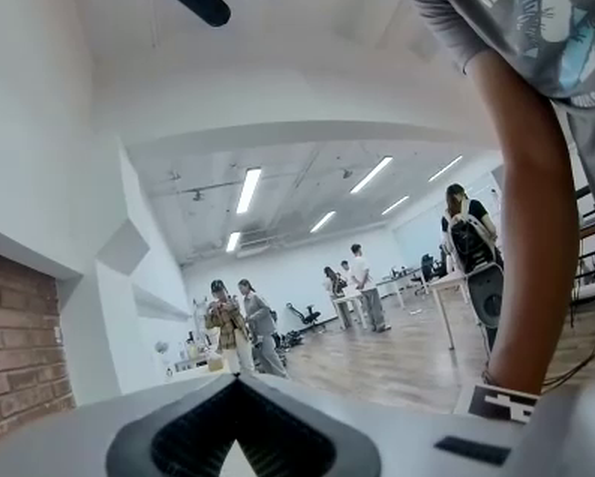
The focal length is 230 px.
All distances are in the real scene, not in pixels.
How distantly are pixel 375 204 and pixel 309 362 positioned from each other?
4.395 metres

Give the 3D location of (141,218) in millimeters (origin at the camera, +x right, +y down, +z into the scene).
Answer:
(-810, -130, 1014)

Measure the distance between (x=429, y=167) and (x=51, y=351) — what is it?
6.887 meters

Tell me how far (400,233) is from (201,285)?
5536 mm

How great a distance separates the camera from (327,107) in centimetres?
164.0

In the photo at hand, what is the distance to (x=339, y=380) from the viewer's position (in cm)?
255.1

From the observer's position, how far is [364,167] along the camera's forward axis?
15.081 ft

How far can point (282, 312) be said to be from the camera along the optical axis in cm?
514.8

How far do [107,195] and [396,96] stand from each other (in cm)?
257.7

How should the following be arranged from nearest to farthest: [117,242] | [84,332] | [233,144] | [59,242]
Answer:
1. [59,242]
2. [84,332]
3. [117,242]
4. [233,144]

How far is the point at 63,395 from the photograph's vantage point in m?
0.380

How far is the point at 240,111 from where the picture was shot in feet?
4.349

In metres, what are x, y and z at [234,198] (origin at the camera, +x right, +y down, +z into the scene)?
(-1.091, -0.728, 3.916)

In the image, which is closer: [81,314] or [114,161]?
[81,314]

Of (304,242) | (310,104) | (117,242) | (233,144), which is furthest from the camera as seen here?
(304,242)

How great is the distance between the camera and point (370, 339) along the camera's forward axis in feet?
12.830

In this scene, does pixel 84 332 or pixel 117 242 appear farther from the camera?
pixel 117 242

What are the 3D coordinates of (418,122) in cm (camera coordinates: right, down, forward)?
(120.5, -112.0, 209.7)

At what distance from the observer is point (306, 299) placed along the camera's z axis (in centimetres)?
541.8

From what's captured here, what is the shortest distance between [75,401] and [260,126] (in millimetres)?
1686

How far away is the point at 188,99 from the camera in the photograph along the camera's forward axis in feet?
4.021

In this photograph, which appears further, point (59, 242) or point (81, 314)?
point (81, 314)

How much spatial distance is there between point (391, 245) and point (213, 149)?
623.3 centimetres
